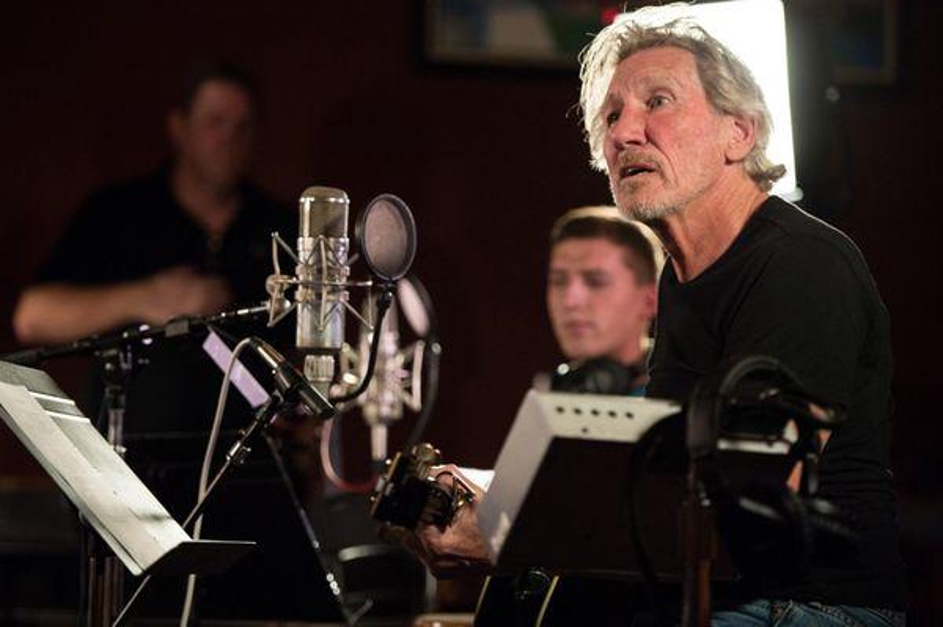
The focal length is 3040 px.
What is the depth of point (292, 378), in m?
4.656
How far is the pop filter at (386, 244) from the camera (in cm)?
491.0
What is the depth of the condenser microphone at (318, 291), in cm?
497.3
